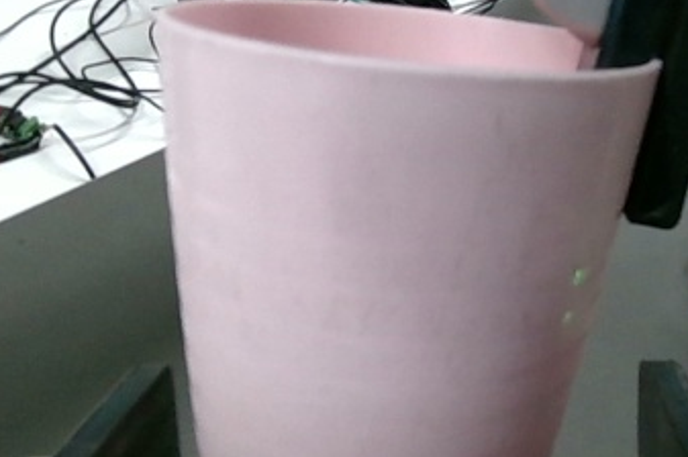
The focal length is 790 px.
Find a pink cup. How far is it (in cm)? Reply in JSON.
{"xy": [397, 178], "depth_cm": 10.7}
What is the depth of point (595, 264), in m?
0.13
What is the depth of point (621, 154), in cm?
12.4
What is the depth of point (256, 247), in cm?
11.4
